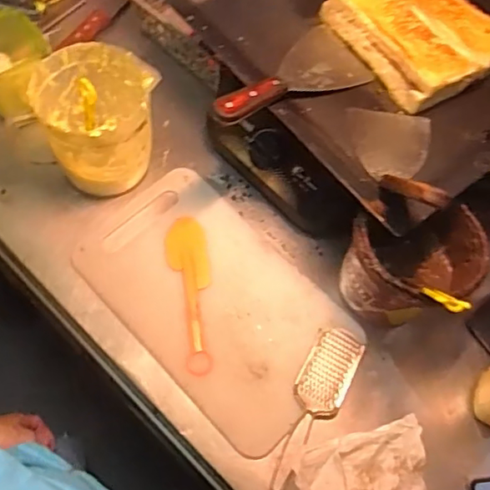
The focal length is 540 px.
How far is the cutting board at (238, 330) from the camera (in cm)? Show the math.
Edges: (95, 228), (294, 426)
Actual size ≈ 33.2 cm
Size in pixels = √((294 − 95)² + (426 − 228)²) = 281 px
Depth = focal length × actual size / size in pixels = 540 × 33.2 / 281 = 63.8 cm
